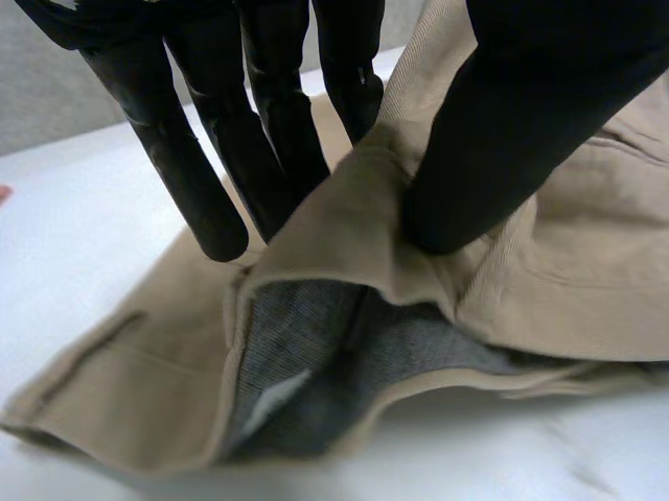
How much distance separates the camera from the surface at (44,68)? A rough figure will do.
Around 53 cm
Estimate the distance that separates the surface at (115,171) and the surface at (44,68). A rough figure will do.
Around 27 cm
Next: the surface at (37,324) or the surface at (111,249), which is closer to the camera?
The surface at (37,324)
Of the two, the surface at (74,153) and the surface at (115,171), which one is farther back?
The surface at (74,153)
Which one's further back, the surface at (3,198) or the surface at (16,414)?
The surface at (3,198)
